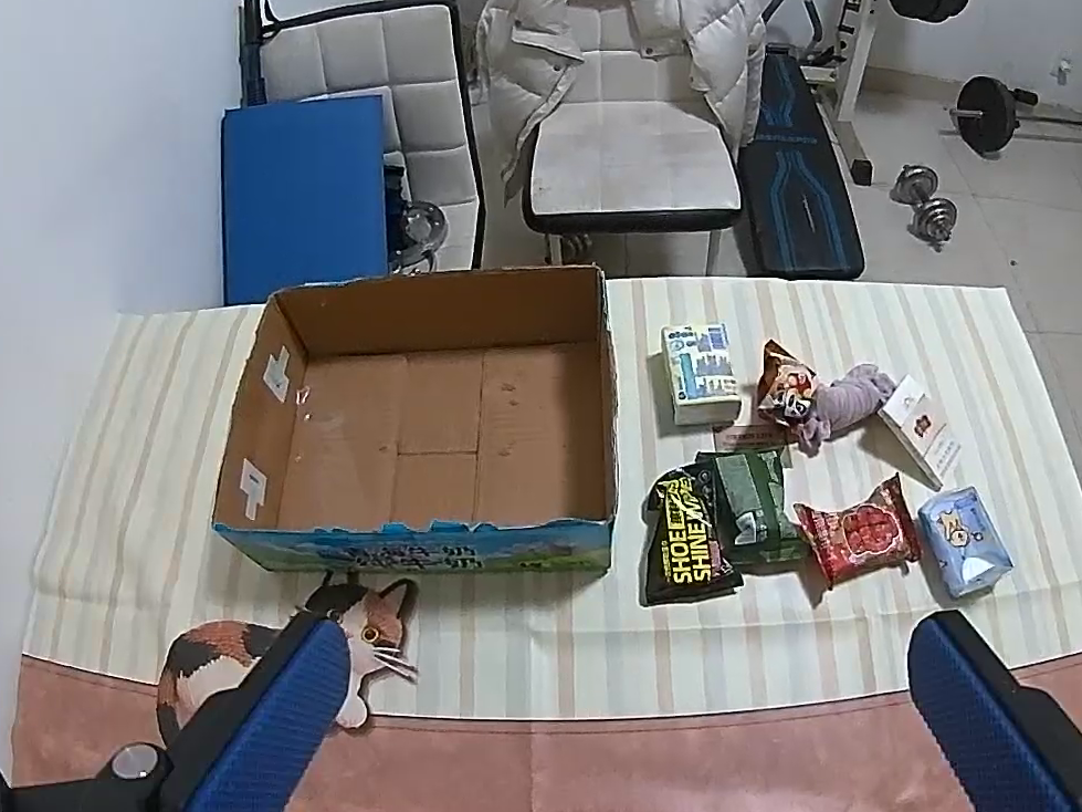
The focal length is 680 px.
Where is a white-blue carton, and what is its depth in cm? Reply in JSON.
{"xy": [697, 373], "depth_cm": 61.1}
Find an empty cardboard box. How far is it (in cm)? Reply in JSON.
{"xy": [424, 428], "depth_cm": 61.6}
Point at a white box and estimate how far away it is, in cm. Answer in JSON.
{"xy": [922, 434], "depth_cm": 60.2}
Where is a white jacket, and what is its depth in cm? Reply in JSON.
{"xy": [721, 14], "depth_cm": 119.2}
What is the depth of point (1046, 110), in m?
2.146
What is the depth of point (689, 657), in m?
0.525
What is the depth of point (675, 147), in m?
1.305
